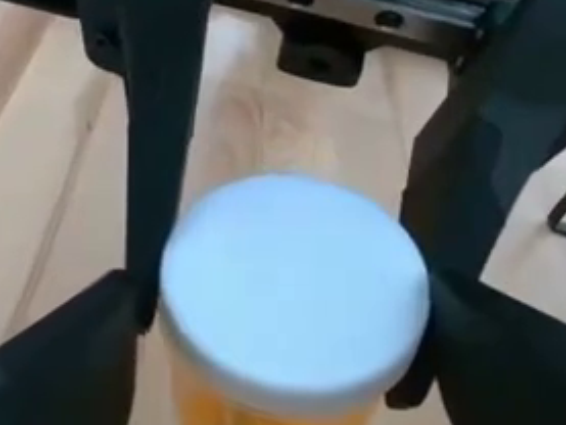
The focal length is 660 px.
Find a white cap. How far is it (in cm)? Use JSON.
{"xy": [297, 280], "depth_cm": 10.6}
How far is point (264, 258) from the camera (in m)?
0.109
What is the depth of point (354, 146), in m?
0.408
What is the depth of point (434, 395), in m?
0.283
